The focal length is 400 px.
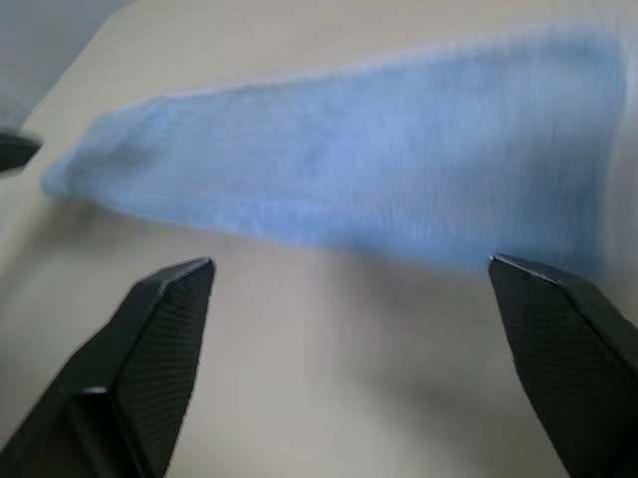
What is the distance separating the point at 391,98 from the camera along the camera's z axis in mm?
182

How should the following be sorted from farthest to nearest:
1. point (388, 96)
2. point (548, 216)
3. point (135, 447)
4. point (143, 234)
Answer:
1. point (143, 234)
2. point (388, 96)
3. point (548, 216)
4. point (135, 447)

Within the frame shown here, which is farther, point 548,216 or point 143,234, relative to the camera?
point 143,234

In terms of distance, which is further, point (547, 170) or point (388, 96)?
point (388, 96)

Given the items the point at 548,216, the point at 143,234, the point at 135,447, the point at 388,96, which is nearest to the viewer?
the point at 135,447

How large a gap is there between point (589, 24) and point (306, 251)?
139mm

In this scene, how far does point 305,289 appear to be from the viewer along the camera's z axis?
0.160 m

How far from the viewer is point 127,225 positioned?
273 mm

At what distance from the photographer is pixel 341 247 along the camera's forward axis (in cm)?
15.9

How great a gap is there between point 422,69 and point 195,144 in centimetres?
15.9

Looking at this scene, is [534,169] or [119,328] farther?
[534,169]

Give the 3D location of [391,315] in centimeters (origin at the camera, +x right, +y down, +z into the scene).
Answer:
(2.6, 2.6, 13.4)

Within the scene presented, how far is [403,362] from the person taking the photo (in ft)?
0.404

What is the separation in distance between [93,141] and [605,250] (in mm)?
419

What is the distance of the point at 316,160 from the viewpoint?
19.0 centimetres

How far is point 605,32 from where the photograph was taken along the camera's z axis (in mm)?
141

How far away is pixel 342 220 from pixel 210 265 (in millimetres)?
77

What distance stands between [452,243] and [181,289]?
9.0cm

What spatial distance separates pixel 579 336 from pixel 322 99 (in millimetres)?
177

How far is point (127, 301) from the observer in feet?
0.230

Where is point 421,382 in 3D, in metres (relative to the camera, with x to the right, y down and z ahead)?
(0.032, 0.043, 0.116)

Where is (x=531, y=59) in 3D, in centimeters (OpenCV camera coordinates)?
(8.4, -7.0, 15.1)

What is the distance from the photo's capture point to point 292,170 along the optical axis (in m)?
0.197
